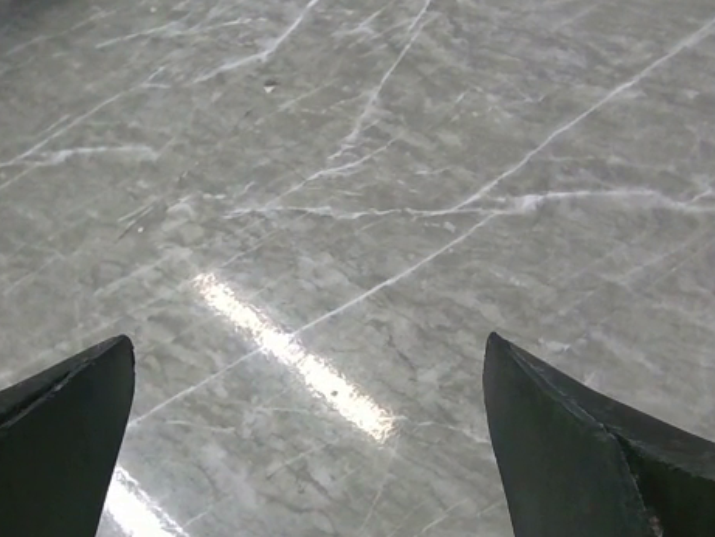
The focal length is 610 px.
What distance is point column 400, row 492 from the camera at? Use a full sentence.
Point column 400, row 492 appears at a camera distance of 342 millimeters.
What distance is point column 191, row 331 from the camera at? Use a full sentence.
Point column 191, row 331 appears at a camera distance of 410 millimeters.
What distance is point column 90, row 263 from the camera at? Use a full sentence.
Point column 90, row 263 appears at a camera distance of 451 millimeters.
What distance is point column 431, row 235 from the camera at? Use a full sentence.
Point column 431, row 235 appears at a camera distance of 418 millimeters.
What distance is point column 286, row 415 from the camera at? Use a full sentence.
Point column 286, row 415 appears at a camera distance of 373 millimeters.
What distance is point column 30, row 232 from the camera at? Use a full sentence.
Point column 30, row 232 appears at a camera distance of 475 millimeters.
